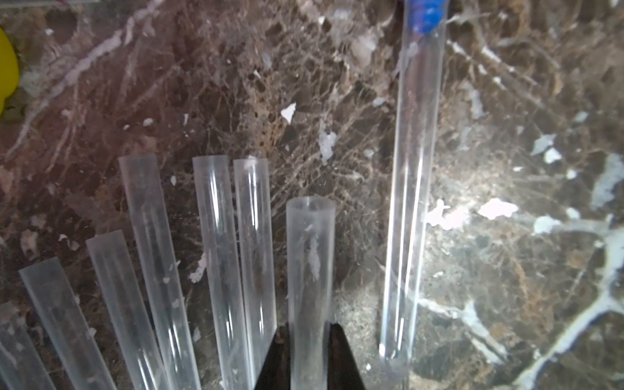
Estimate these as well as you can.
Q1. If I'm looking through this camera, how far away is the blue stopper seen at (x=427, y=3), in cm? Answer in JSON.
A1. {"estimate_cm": 9.3}

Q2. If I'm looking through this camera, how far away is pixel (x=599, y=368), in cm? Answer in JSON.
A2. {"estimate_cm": 11.6}

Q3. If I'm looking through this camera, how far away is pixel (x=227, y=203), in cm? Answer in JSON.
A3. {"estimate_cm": 12.1}

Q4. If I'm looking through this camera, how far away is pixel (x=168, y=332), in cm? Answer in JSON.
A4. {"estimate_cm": 13.3}

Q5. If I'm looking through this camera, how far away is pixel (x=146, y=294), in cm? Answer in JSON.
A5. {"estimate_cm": 13.1}

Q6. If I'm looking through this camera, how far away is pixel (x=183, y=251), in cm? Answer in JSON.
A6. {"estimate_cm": 12.7}

